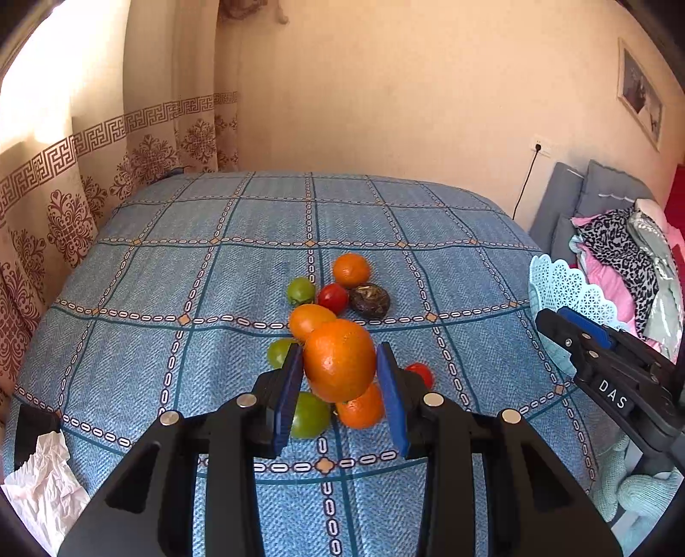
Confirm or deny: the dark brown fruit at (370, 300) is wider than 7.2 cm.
nope
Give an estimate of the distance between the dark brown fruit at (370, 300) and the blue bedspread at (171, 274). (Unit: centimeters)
Measured point to point, the dark brown fruit at (370, 300) and the blue bedspread at (171, 274) are 23.1 cm apart.
